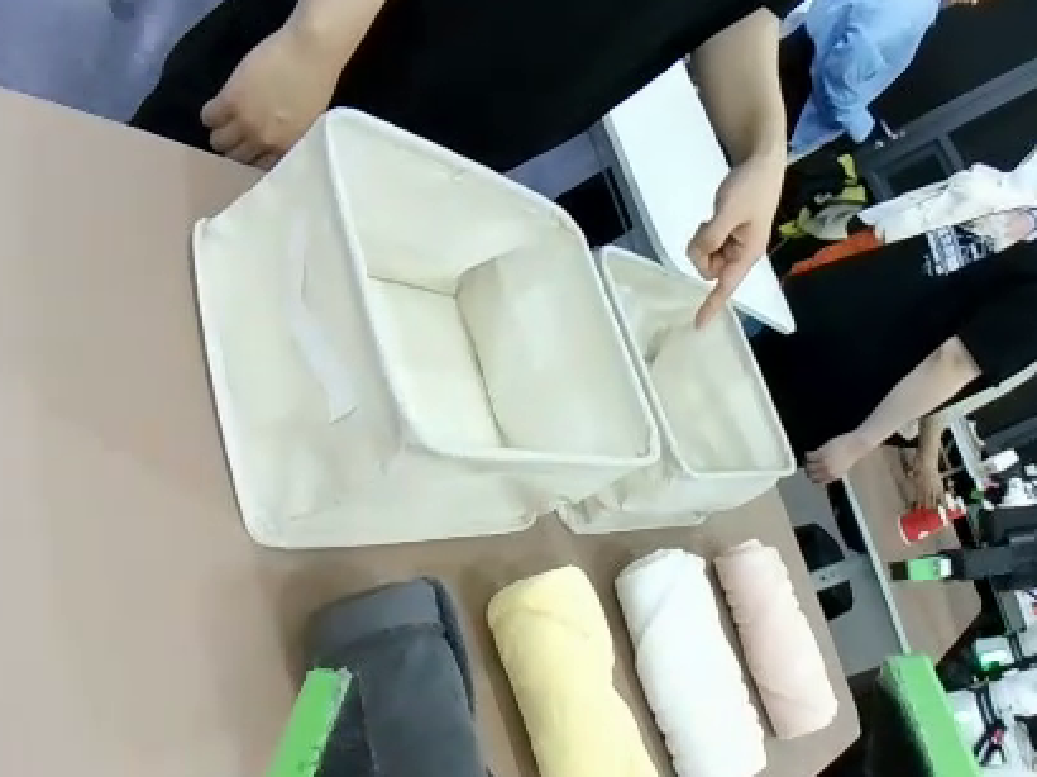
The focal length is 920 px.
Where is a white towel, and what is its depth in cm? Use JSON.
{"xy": [691, 677], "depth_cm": 73.4}
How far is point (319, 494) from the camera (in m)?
0.480
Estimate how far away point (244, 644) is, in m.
0.449
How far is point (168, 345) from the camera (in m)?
0.483
